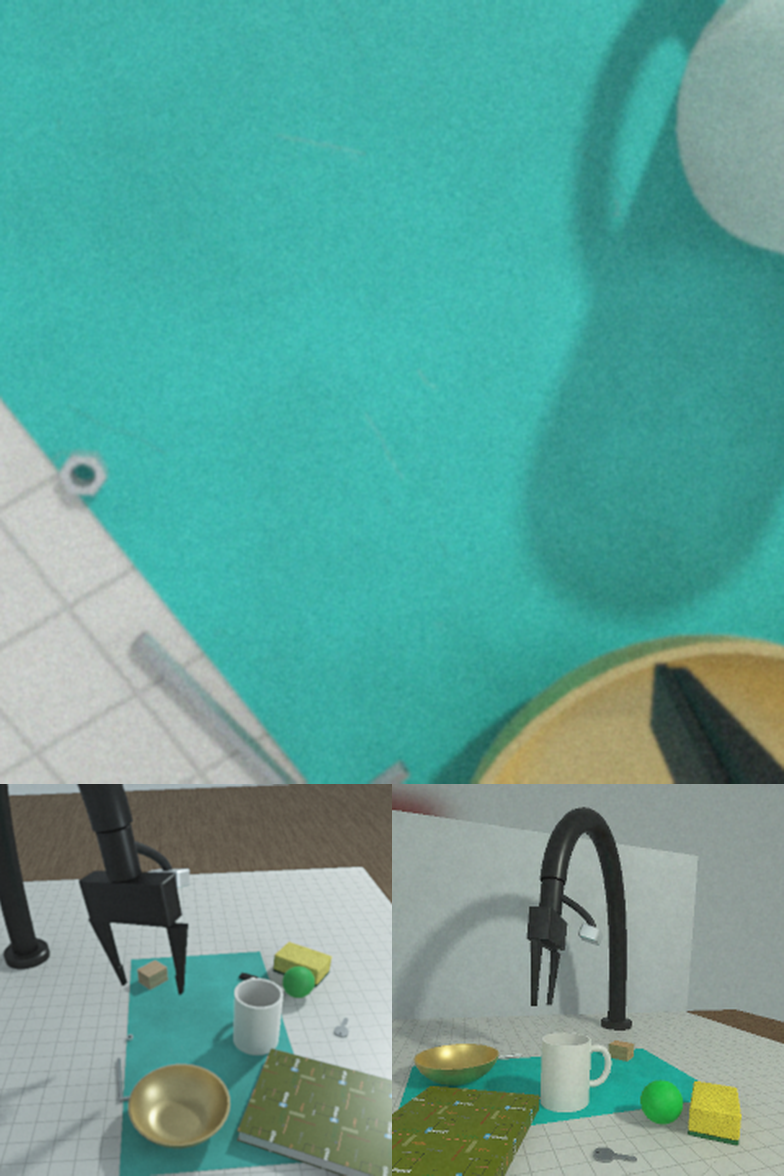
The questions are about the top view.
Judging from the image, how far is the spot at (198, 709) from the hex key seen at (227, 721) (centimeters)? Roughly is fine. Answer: 1 cm
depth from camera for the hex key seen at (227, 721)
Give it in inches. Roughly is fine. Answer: 10 in
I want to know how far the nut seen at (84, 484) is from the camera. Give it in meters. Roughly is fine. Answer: 0.24 m
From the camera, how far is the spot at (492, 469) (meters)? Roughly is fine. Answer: 0.26 m
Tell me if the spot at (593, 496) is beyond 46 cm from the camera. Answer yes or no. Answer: no
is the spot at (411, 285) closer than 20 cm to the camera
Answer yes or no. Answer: no
